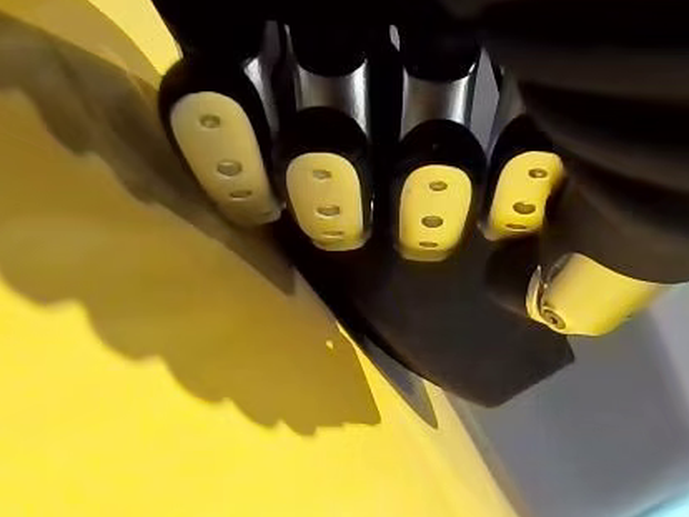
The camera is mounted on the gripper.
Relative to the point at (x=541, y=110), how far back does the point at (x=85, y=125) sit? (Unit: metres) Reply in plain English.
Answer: Subtracting the depth of the point at (x=541, y=110) from that of the point at (x=85, y=125) gives 0.038 m.
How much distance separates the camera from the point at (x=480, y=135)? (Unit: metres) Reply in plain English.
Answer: The photo places the point at (x=480, y=135) at a depth of 0.113 m.
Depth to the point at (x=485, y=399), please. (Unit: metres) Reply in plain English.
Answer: The distance from the camera to the point at (x=485, y=399) is 0.155 m.
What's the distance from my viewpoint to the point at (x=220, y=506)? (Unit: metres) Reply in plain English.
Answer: From the viewpoint of this photo, the point at (x=220, y=506) is 0.063 m away.
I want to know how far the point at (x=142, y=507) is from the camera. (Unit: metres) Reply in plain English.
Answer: The distance from the camera to the point at (x=142, y=507) is 0.055 m.
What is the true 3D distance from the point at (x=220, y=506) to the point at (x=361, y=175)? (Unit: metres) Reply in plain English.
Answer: Measured point to point, the point at (x=220, y=506) and the point at (x=361, y=175) are 0.062 m apart.
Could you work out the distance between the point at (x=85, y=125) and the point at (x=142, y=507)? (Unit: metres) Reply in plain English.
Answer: The distance separating the point at (x=85, y=125) and the point at (x=142, y=507) is roughly 0.071 m.
